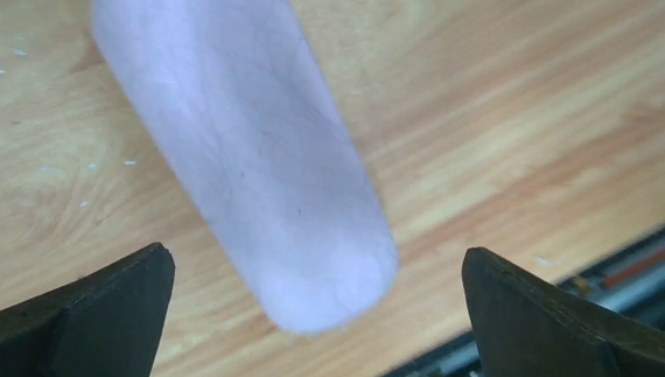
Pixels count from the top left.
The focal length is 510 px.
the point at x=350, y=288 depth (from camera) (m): 0.204
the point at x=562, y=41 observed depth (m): 0.226
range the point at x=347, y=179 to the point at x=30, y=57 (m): 0.121
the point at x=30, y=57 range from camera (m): 0.173
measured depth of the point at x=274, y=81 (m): 0.166
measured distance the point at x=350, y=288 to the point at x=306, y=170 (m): 0.055
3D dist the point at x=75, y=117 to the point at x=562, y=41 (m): 0.207
